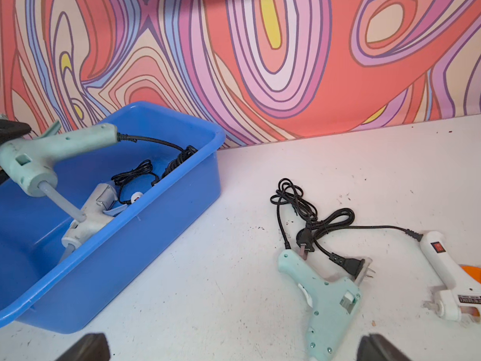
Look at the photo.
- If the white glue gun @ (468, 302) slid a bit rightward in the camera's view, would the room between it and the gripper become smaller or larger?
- larger
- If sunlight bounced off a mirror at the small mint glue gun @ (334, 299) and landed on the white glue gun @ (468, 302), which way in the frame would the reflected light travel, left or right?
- right
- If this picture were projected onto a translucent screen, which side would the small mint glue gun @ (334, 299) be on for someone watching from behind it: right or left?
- left
